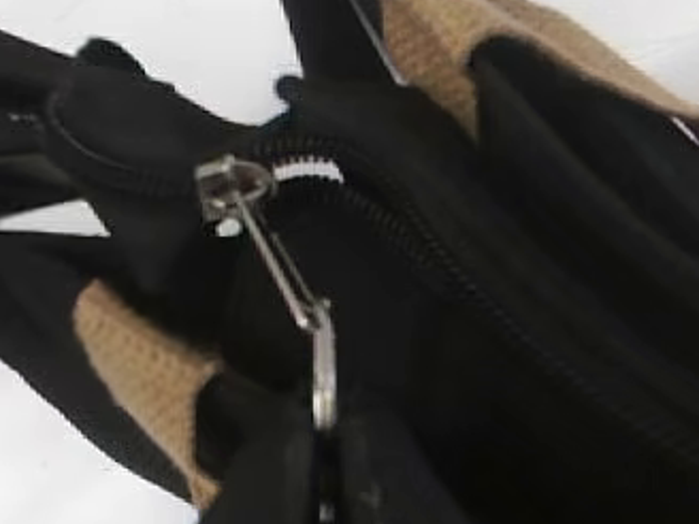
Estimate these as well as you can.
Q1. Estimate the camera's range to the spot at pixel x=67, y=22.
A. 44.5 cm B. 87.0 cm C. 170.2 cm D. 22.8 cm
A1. A.

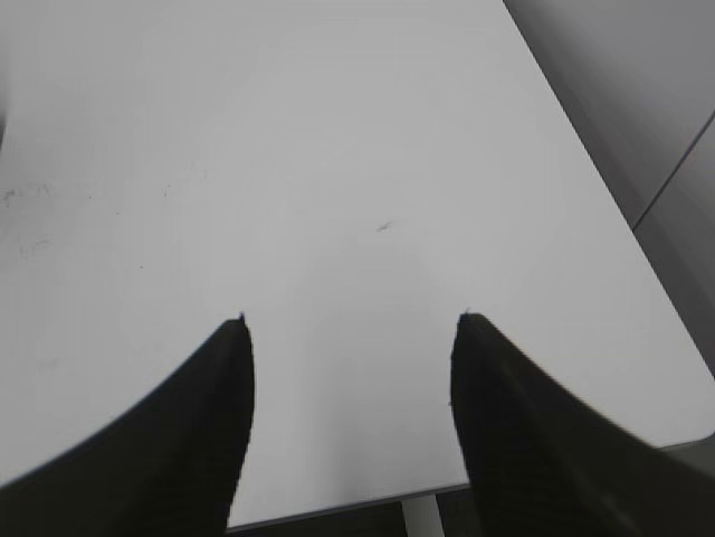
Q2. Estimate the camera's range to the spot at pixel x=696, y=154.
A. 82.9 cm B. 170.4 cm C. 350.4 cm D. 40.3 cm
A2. D.

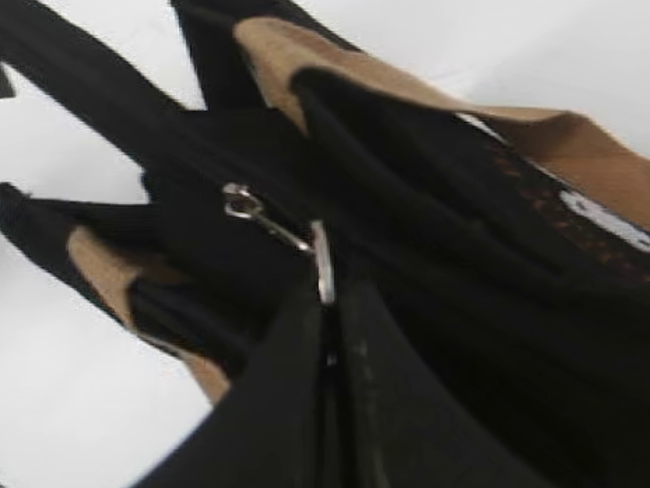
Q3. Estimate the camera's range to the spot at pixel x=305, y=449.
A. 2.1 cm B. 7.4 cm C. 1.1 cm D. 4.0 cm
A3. B.

